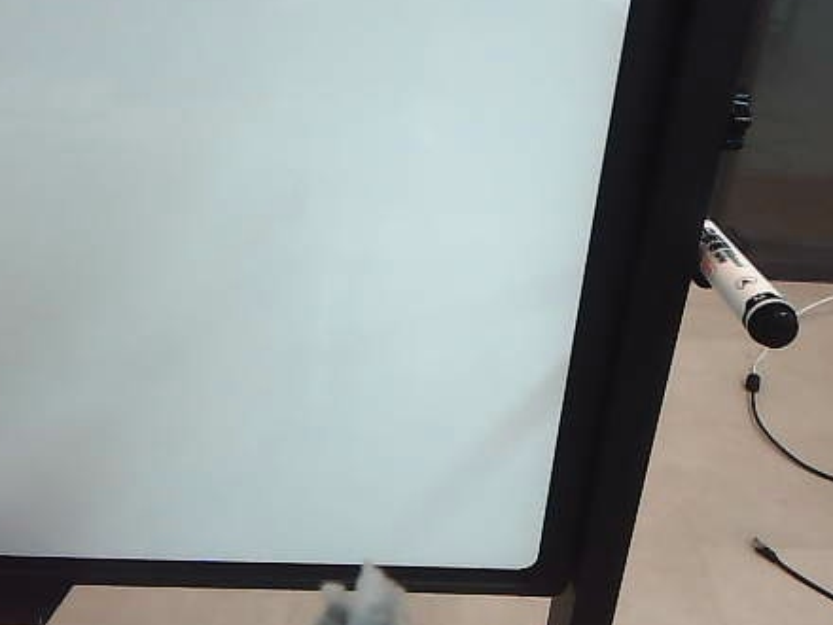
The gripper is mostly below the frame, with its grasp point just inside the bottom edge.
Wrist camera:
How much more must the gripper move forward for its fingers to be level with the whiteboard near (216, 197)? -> About 21.4 cm
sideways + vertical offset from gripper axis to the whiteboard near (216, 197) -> Left: 7.3 cm, down: 5.1 cm
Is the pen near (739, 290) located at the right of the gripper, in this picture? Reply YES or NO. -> YES
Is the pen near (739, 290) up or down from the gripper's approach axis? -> Down
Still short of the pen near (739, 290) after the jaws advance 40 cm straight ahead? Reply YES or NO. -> NO
